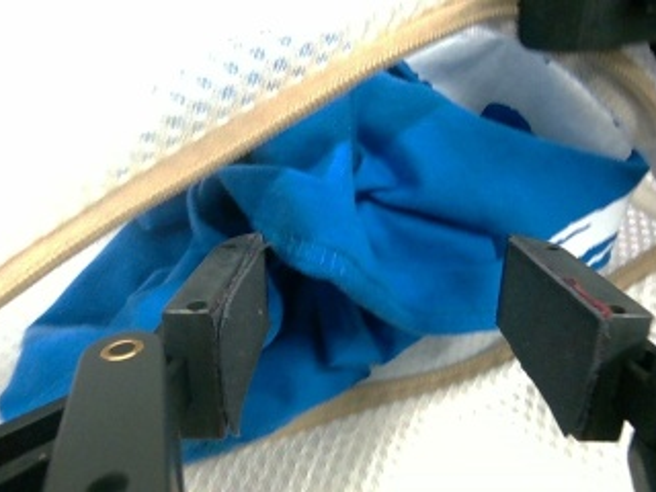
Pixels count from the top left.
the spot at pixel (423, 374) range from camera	15 centimetres.
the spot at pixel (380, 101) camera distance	13 centimetres.
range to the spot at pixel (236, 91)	9 centimetres.
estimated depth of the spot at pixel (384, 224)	13 centimetres.
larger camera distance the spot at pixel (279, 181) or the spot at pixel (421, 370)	The spot at pixel (421, 370).
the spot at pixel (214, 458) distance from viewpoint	13 centimetres.
